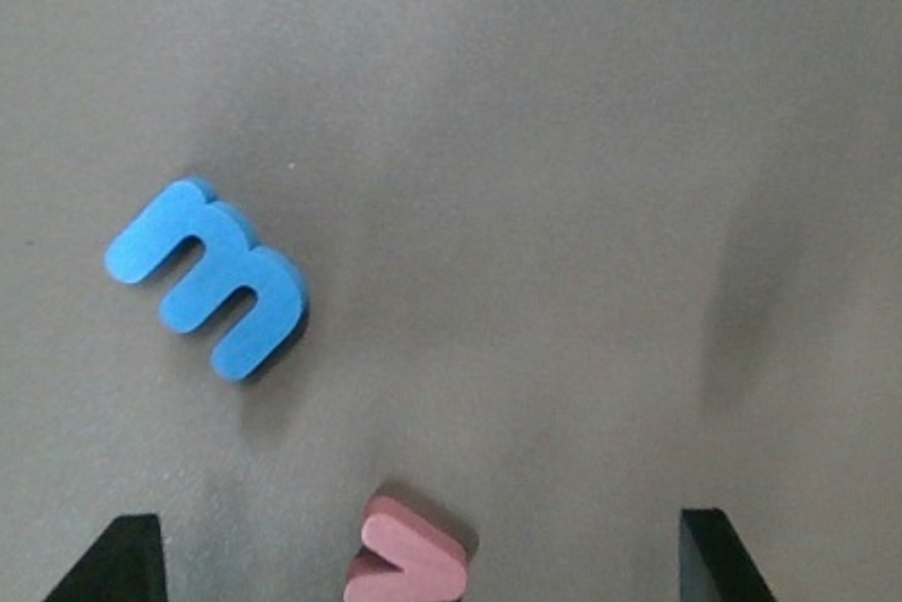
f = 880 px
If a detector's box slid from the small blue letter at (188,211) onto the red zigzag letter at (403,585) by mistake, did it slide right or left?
Right.
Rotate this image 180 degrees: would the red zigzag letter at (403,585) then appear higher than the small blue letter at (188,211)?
Yes.
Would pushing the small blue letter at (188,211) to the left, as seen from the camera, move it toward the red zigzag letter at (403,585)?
No.
